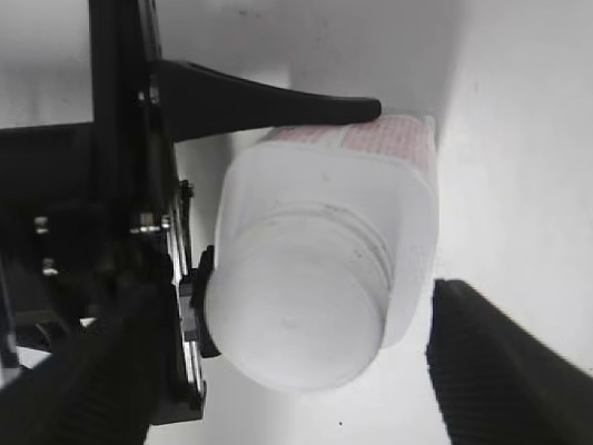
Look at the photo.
8 cm of clearance, enough for the cap at (294, 310)? Write 1 for yes and 0 for no. 1
Depth of the bottle at (391, 183) from the viewer? Roughly is fine. approx. 13 cm
What's the distance to the cap at (294, 310) from the camera position? Roughly is fine. approx. 11 cm
Distance of the cap at (294, 310) relative to the bottle at (391, 183)? Roughly is fine. approx. 4 cm
